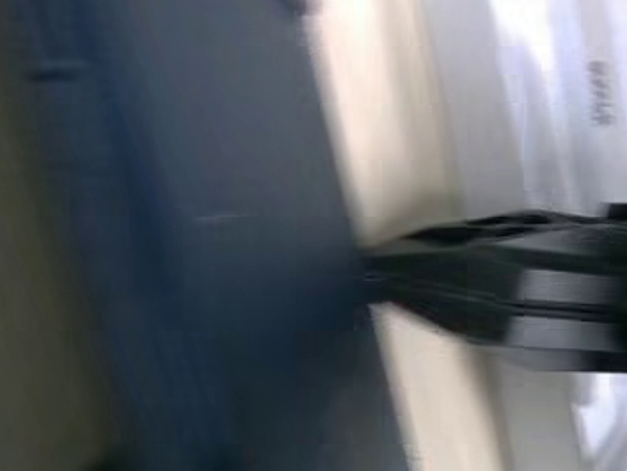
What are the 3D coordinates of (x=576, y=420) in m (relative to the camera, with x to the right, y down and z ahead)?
(0.067, 0.047, 0.170)

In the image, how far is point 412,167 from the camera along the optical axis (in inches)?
6.37

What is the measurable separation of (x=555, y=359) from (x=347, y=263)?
4.4 cm

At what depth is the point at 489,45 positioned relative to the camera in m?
0.17

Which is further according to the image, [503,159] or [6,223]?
[503,159]

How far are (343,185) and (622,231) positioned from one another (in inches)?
2.14

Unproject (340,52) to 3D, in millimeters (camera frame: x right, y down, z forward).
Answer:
(6, -36, 145)

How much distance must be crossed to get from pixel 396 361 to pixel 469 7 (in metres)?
0.09

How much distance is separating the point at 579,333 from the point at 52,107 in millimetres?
96

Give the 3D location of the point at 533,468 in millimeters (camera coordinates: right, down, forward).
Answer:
(59, 62, 178)

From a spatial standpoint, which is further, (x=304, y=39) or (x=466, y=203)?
(x=466, y=203)

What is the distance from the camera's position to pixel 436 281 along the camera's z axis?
0.12 metres

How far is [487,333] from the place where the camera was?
121mm

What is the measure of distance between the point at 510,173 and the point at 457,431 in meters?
0.07

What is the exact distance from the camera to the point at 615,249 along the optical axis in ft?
0.42

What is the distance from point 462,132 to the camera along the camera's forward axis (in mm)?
179

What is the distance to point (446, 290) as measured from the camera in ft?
0.41

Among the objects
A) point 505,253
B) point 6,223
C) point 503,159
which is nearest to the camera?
point 6,223

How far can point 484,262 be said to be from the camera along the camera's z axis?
121 millimetres

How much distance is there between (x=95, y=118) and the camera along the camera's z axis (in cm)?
7.4

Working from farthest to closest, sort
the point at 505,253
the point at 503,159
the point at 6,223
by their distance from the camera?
the point at 503,159 → the point at 505,253 → the point at 6,223

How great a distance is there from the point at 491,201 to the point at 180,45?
0.11 m

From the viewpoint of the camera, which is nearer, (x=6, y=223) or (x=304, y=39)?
(x=6, y=223)
